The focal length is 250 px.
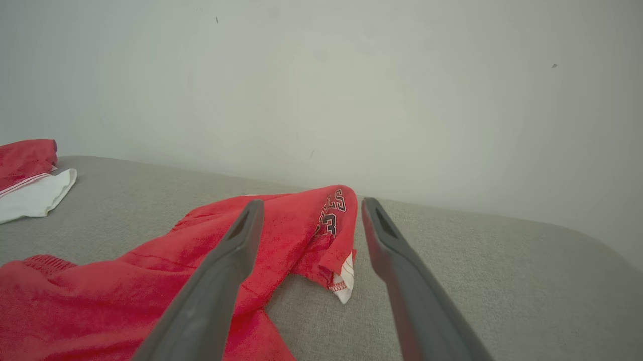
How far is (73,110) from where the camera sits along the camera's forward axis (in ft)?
2.083

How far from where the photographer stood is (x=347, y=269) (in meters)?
0.202

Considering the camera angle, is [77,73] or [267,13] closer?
[267,13]

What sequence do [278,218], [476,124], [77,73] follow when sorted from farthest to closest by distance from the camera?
[77,73] > [476,124] > [278,218]

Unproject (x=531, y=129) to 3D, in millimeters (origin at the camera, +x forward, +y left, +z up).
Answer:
(408, -356, 119)

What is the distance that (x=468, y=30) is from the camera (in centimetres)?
36.6

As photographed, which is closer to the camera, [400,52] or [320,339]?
[320,339]

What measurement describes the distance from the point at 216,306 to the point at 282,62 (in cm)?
48.3

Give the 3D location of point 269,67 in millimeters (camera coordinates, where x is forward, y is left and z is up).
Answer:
(464, 101, 251)

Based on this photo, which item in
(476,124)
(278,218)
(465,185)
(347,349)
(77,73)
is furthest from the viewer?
(77,73)

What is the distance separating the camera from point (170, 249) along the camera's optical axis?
0.678 feet

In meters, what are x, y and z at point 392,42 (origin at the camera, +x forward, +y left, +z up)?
(0.398, -0.113, 0.258)

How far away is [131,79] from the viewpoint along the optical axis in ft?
1.792

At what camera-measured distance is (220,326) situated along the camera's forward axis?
0.068 m

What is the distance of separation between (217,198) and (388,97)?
0.336 meters

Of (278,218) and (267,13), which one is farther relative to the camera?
(267,13)

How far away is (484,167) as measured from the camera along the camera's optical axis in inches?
17.97

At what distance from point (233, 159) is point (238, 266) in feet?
1.792

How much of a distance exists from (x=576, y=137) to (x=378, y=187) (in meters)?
0.344

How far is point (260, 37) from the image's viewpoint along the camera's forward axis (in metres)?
0.441

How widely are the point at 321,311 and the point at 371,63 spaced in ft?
1.315

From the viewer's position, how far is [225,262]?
7.8cm

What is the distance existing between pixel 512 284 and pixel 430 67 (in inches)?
13.54
